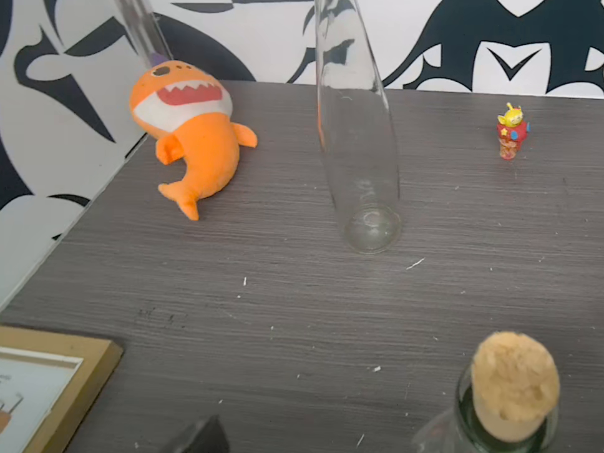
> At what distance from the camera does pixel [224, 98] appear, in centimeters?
about 62.4 centimeters
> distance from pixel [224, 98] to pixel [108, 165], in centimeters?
about 24.2 centimeters
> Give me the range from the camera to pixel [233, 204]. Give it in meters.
about 0.562 meters
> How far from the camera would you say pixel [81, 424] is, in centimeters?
about 43.1 centimeters
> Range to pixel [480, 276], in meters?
about 0.419 meters
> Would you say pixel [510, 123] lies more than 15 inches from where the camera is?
yes
